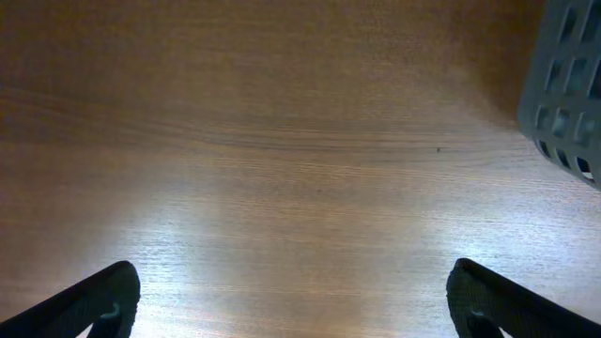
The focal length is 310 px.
Operator: Report the depth value at the spot at (86, 203). [centimetres] Tell me briefly.
Robot: About 34.3 centimetres.
Operator: Which is the closer of the two, the spot at (28, 128) or the spot at (42, 321)? Answer in a sentence.
Robot: It looks like the spot at (42, 321) is nearer.
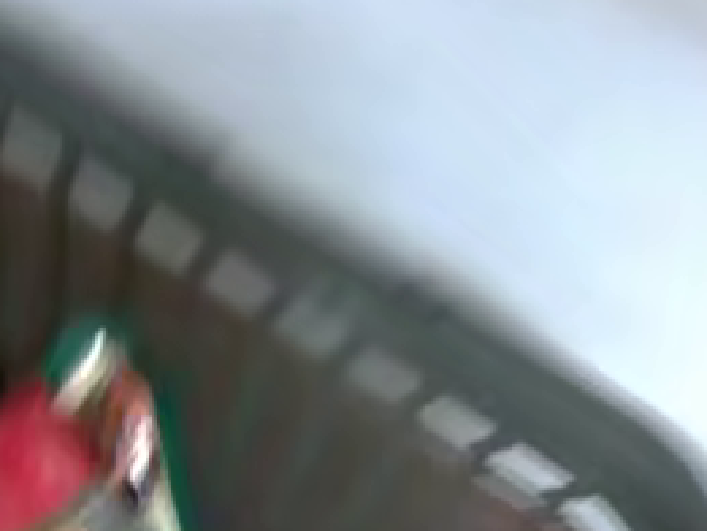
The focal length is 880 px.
Operator: Report the depth value at the spot at (253, 497). [centimetres] Tell me briefly.
Robot: About 46.1 centimetres.
Operator: Which is the closer of the two, the spot at (166, 364) or the spot at (491, 266)? Answer in a sentence.
Robot: It looks like the spot at (166, 364) is nearer.
